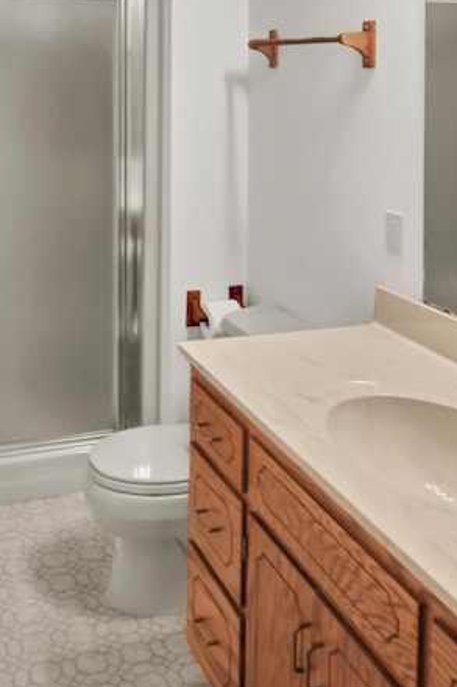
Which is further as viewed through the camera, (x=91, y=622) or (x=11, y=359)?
(x=11, y=359)

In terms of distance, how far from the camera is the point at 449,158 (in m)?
2.08

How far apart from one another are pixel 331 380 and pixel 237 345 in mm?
290

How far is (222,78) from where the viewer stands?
10.1 ft

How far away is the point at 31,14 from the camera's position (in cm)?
305

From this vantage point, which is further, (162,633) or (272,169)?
(272,169)

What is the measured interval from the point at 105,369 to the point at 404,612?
7.39 ft

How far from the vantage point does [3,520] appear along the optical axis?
307 centimetres

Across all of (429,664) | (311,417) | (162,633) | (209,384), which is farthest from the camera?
(162,633)

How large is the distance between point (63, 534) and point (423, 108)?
66.9 inches

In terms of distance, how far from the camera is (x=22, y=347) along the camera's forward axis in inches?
128

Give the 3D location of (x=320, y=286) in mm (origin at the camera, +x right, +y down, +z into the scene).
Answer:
(261, -166, 2712)

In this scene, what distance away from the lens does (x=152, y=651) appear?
2359 mm

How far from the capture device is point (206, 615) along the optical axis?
2054mm

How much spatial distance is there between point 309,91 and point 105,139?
0.86 m

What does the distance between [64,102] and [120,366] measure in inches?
37.5

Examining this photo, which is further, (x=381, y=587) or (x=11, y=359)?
(x=11, y=359)

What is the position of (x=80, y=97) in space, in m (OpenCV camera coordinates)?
(-0.51, -0.85, 3.17)

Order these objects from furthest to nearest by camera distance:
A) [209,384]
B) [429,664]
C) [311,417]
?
[209,384], [311,417], [429,664]

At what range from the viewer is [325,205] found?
2.64m

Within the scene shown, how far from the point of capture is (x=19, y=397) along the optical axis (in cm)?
326

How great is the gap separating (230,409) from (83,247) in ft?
5.19

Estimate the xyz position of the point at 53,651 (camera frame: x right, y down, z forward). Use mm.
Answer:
(-435, 761, 2338)
